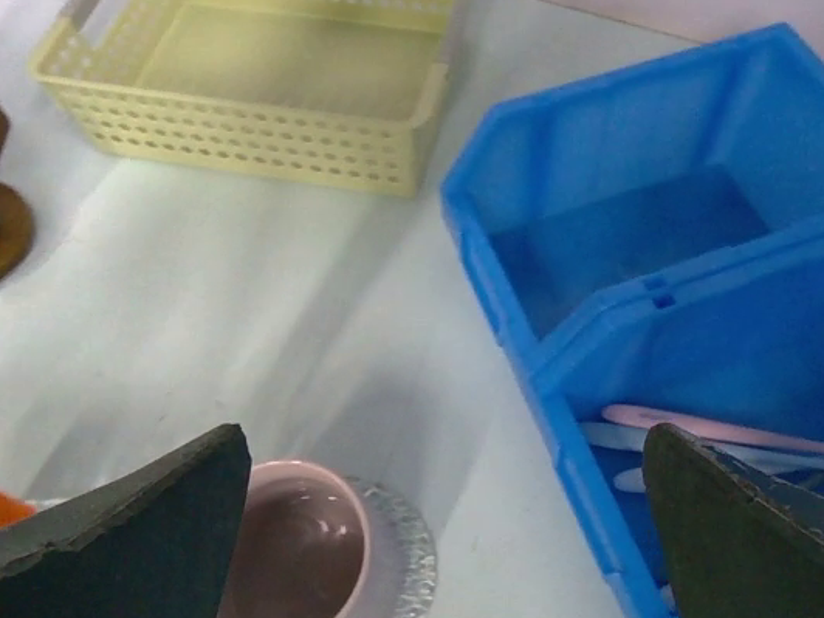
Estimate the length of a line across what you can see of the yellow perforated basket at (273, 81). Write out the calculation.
Real span ≈ 28.3 cm
Edge pixels: (48, 89), (445, 89)
Span in the image = 445 - 48 = 397 px
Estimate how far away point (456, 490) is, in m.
0.402
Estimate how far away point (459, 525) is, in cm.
39.2
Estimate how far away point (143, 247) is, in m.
0.494
